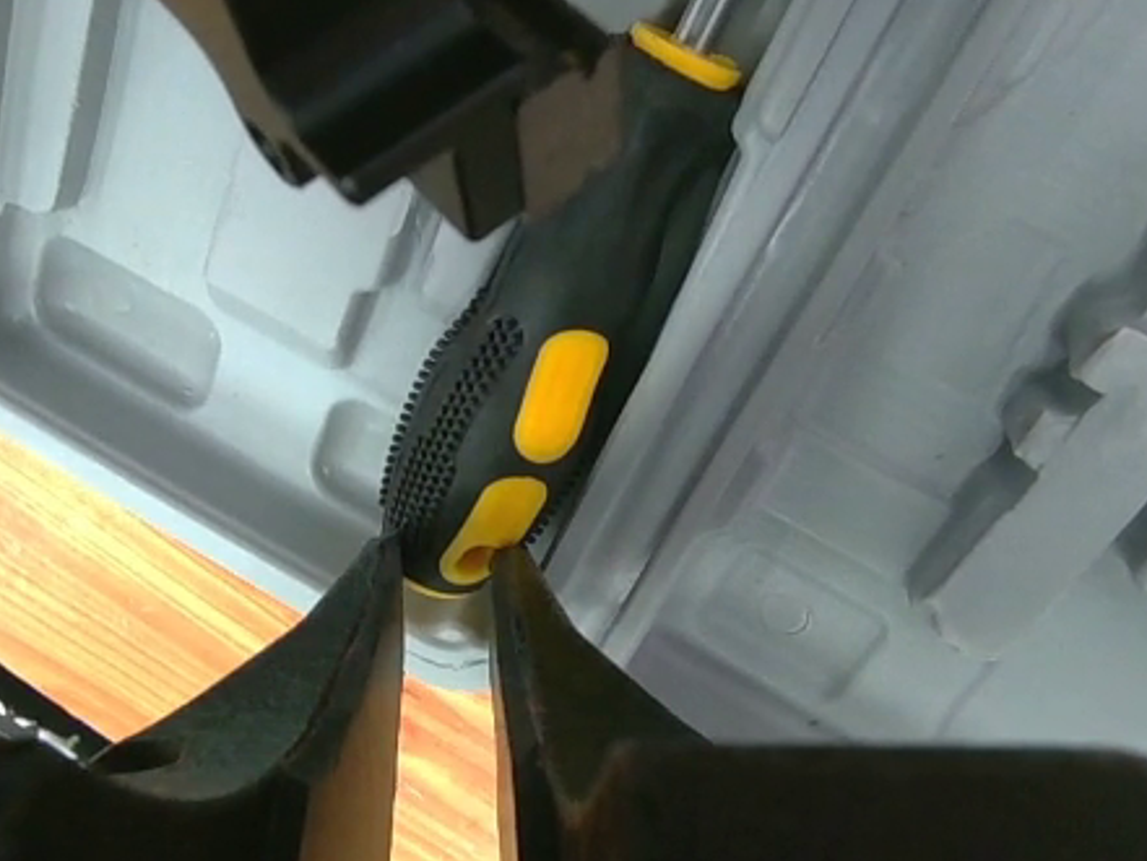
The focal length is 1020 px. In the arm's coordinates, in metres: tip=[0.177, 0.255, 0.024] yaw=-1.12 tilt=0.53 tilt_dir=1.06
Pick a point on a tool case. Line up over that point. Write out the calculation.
Tool case: pixel (968, 459)
Spot straight below the gripper: (453, 570)
Gap right in the image ≈ 0.067 m
Gap up in the image ≈ 0.023 m
Image right, in the arm's axes = (cos(yaw), sin(yaw)) = (cos(-1.12), sin(-1.12)) = (0.436, -0.900)
Image up, in the arm's axes = (-sin(yaw), cos(yaw)) = (0.900, 0.436)
Move = gap right × image right + gap up × image up = 0.067 × (0.436, -0.900) + 0.023 × (0.900, 0.436) = (0.050, -0.050) m
Goal = tip + move = (0.177, 0.255) + (0.050, -0.050) = (0.227, 0.205) m
Length of the move = √(0.050² + (-0.050)²) = 0.071 m
Lined up before moving (within 0.02 m)? 0.071 ≥ 0.02, so no
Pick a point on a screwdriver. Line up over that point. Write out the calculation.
Screwdriver: pixel (524, 386)
Spot straight below the gripper: (453, 570)
Gap right in the image ≈ 0.012 m
Gap up in the image ≈ 0.033 m
Image right, in the arm's axes = (cos(yaw), sin(yaw)) = (cos(-1.12), sin(-1.12)) = (0.436, -0.900)
Image up, in the arm's axes = (-sin(yaw), cos(yaw)) = (0.900, 0.436)
Move = gap right × image right + gap up × image up = 0.012 × (0.436, -0.900) + 0.033 × (0.900, 0.436) = (0.035, 0.004) m
Goal = tip + move = (0.177, 0.255) + (0.035, 0.004) = (0.212, 0.259) m
Length of the move = √(0.035² + 0.004²) = 0.035 m
Lined up before moving (within 0.02 m)? 0.035 ≥ 0.02, so no
